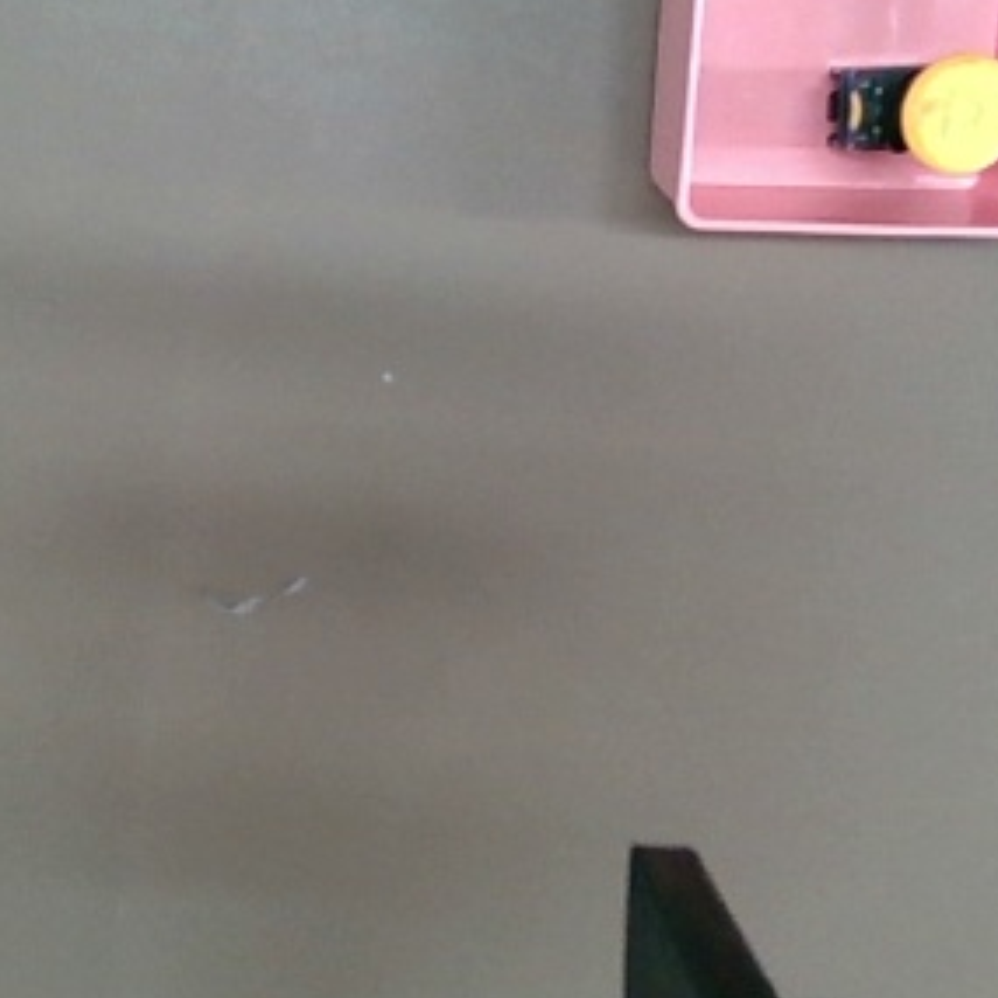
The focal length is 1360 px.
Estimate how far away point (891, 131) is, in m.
0.466
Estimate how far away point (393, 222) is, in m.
0.518
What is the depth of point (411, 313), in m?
0.526
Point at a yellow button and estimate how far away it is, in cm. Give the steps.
Position in the image: (957, 117)
Edge pixels: (962, 57), (962, 173)
Span in pixels = 173 - 57 = 116 px
True span: about 3.7 cm
Distance from the camera = focal length * true span / span in pixels = 1360 * 3.7 / 116 = 43.4 cm
